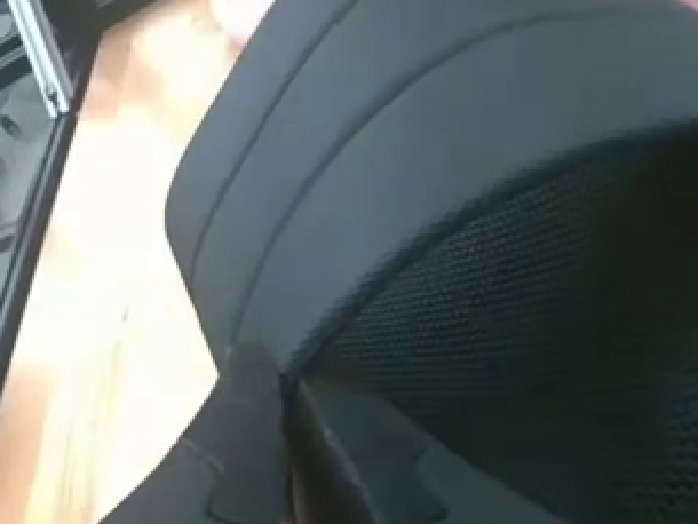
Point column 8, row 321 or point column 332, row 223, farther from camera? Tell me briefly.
That would be point column 8, row 321.

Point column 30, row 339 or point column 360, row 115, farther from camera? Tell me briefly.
That would be point column 30, row 339.

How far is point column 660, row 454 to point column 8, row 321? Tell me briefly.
They're about 41.8 centimeters apart.

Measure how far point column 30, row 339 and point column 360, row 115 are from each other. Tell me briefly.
Looks like 37.9 centimeters.

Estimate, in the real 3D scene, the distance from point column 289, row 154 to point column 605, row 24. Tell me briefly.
Close to 4.5 centimeters.

